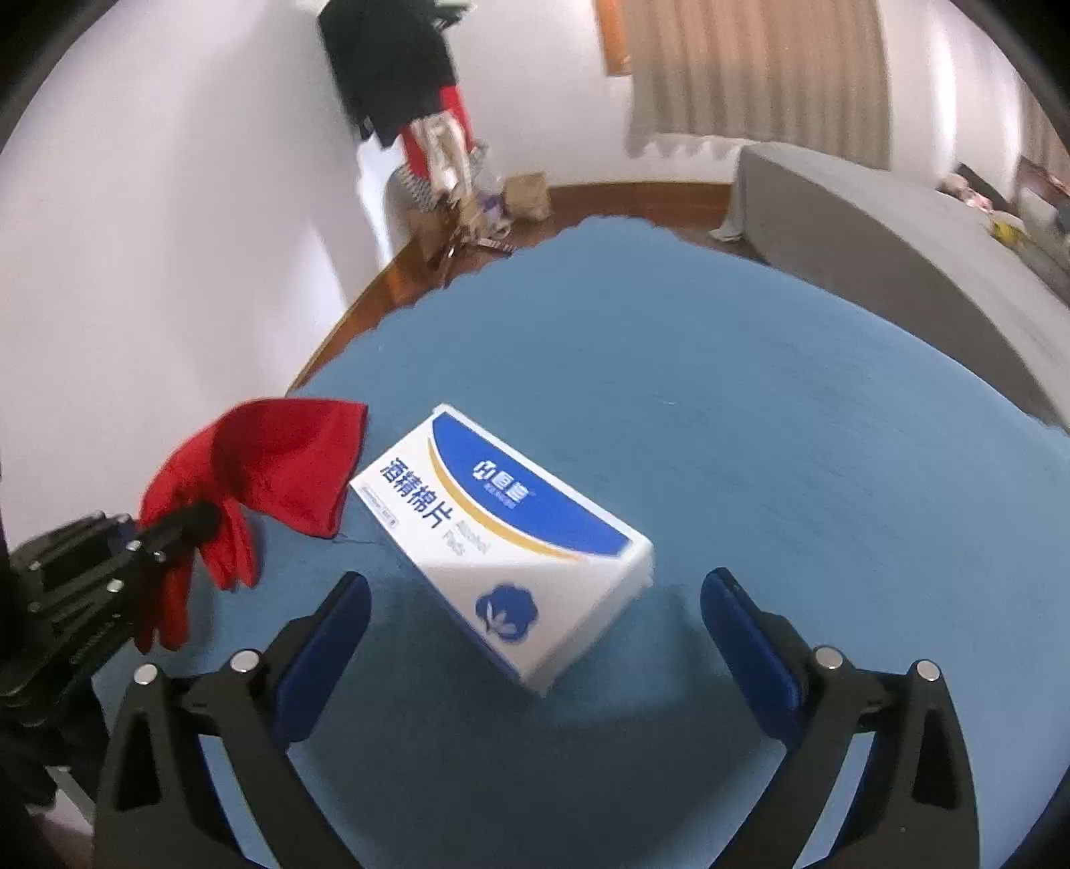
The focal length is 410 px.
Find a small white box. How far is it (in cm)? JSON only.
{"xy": [525, 559], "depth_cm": 11.6}
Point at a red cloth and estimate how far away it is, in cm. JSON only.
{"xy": [280, 456], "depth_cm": 17.9}
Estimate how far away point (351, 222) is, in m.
1.165
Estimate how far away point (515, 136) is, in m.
1.678
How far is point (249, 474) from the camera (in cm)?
16.8
